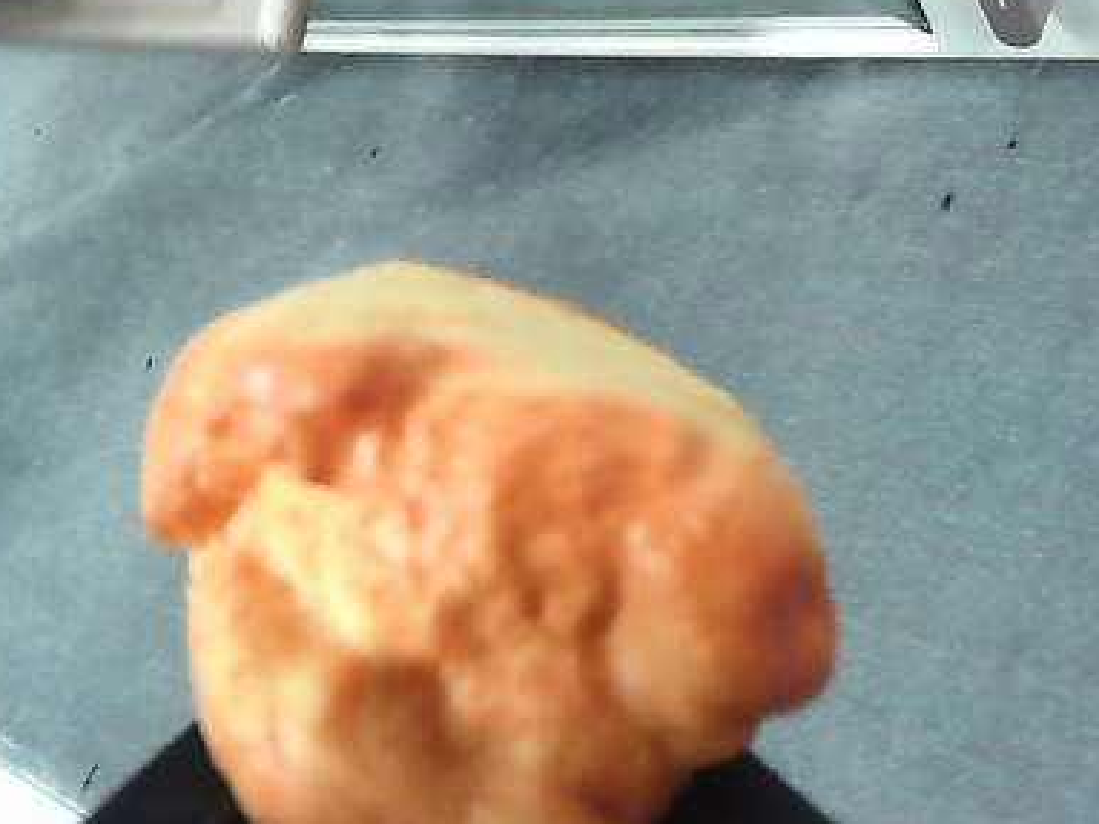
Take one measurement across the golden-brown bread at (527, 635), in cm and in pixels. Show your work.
Physical span ~ 4.2 cm
Edge pixels: (202, 723), (823, 557)
Span in pixels = sqrt((823 - 202)**2 + (723 - 557)**2) = 643 px
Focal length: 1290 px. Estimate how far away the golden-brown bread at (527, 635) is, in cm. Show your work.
Distance from the camera = focal length * physical span / span in pixels = 1290 * 4.2 / 643 = 8.4 cm
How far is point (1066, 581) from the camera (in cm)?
30.7
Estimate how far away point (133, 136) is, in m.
0.583
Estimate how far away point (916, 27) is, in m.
0.343
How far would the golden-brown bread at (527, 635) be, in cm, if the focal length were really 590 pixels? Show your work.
Distance from the camera = focal length * physical span / span in pixels = 590 * 4.2 / 643 = 3.9 cm
